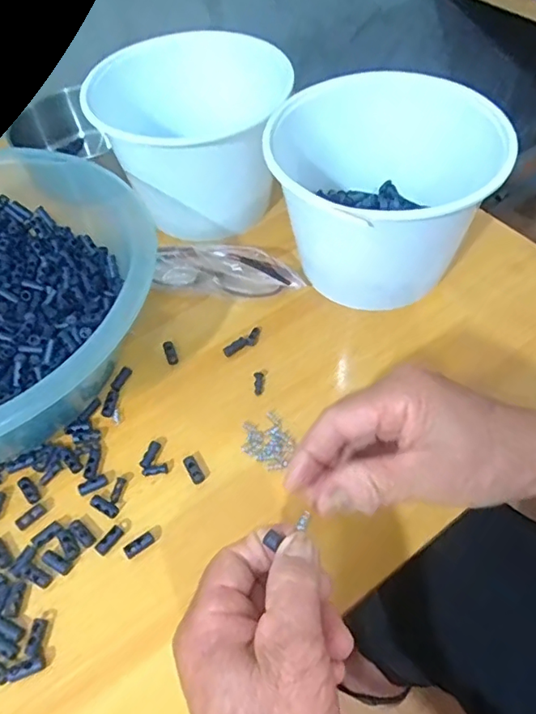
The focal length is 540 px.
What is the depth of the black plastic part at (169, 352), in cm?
41.1
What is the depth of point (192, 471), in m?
0.350
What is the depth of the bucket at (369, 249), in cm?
41.4
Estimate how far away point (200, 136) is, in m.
0.407
